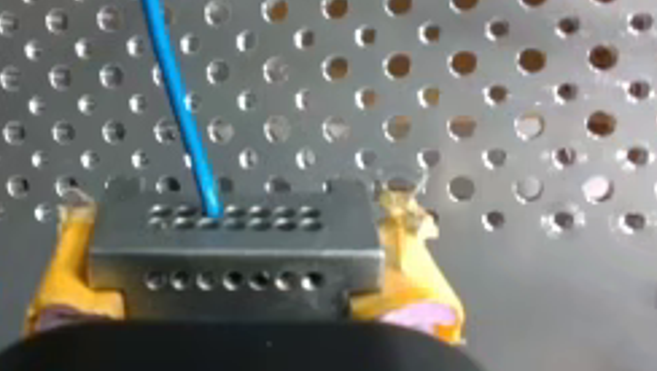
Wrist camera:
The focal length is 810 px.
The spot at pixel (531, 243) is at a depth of 10.5 inches.
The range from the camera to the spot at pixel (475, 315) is 10.7 inches.
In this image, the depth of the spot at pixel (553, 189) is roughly 10.4 inches.
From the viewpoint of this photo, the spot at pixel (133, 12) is 11.2 inches away.
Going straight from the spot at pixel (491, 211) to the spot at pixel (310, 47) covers 3.2 inches.
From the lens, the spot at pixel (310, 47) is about 10.9 inches away.
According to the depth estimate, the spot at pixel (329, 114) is 10.9 inches from the camera.
